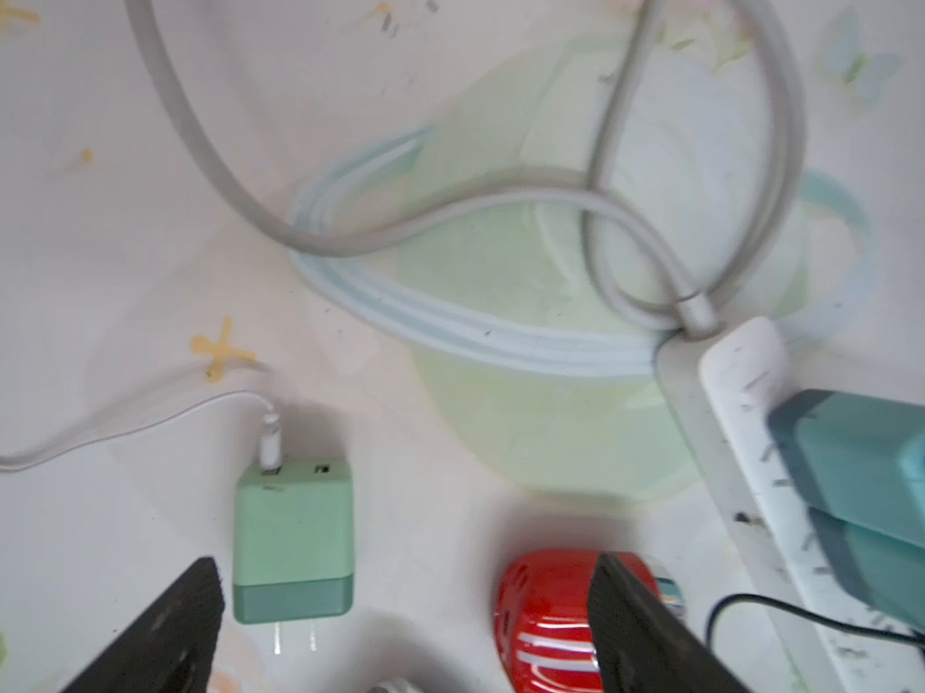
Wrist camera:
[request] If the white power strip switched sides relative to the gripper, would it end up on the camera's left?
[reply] yes
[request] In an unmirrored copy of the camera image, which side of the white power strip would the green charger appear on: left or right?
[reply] left
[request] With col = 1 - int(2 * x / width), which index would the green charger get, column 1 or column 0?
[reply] column 1
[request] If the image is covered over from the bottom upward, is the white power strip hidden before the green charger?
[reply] no
